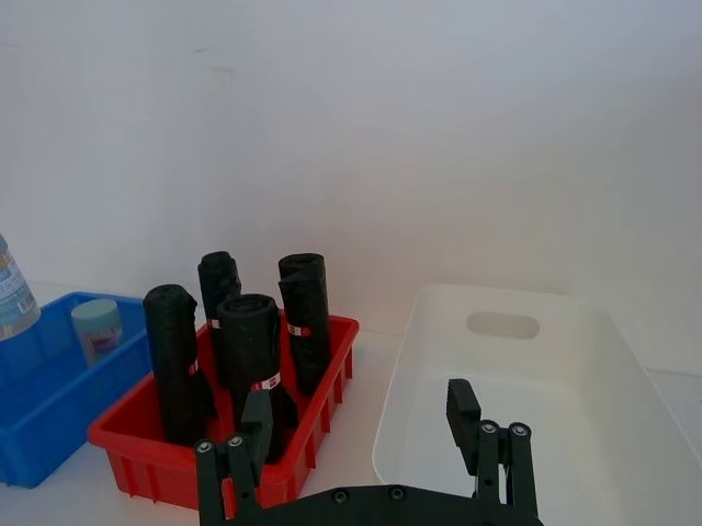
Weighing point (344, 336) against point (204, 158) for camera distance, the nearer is point (344, 336).
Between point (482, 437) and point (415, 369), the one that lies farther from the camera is point (415, 369).
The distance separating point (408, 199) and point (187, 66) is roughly 0.333m.
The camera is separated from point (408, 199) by 0.538m.
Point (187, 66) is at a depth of 0.553m.
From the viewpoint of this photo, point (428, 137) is 0.503m away.
